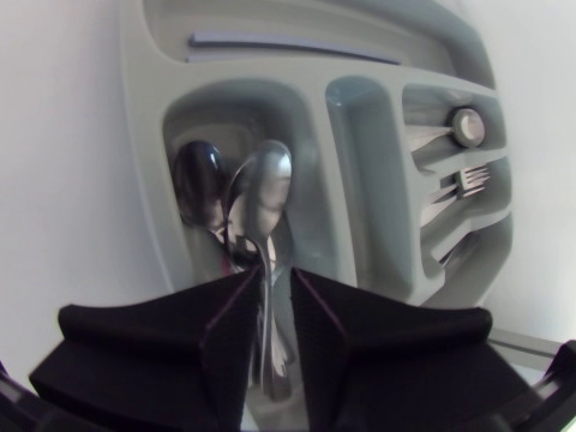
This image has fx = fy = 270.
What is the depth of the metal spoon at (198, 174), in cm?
10.5
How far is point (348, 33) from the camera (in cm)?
17.0
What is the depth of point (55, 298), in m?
0.087
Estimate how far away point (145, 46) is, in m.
0.079
